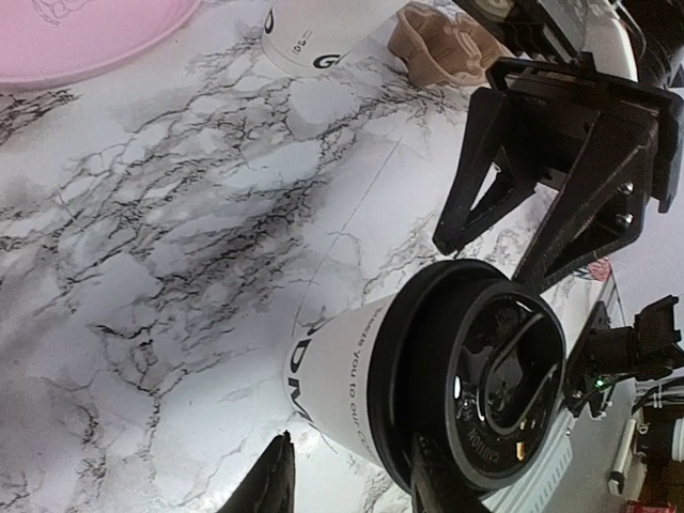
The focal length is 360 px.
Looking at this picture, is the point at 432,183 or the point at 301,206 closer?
the point at 301,206

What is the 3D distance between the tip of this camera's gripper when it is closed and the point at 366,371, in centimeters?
2.4

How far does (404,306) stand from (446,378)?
0.025 meters

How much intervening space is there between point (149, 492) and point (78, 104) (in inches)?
8.44

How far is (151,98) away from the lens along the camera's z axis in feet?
0.590

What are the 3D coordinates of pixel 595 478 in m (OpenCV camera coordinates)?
(0.367, 0.318, 0.384)

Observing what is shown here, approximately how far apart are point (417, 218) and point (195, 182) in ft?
0.537

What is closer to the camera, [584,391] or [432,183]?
[432,183]

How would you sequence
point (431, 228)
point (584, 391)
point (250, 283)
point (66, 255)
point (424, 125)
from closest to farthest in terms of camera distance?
point (66, 255), point (250, 283), point (431, 228), point (424, 125), point (584, 391)

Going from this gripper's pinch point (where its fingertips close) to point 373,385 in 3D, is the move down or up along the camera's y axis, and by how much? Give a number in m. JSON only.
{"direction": "up", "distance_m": 0.019}

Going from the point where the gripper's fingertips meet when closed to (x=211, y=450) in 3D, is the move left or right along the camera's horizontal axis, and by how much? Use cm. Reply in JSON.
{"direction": "left", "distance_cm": 7.2}

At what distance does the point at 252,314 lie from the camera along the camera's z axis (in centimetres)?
18.9

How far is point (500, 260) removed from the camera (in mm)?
323

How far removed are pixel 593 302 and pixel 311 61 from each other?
0.485m

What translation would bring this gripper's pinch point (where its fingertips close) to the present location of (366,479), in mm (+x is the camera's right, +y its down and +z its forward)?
(10, 83, 108)

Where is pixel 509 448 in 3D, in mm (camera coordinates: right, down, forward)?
(53, 61, 101)

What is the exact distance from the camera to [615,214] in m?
0.126

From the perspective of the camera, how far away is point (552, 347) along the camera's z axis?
11.3cm

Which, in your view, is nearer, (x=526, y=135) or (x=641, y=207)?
(x=641, y=207)

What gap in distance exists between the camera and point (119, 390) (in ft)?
0.469

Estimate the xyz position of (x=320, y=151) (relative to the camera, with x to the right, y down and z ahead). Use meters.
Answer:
(-0.020, -0.076, 0.237)

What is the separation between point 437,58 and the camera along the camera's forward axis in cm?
33.4

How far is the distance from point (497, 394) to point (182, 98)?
0.738 feet

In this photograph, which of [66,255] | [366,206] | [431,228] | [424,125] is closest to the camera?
[66,255]

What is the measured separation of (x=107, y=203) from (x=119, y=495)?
0.489 ft

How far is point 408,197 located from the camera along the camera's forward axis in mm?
273

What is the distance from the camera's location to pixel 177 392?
0.158 metres
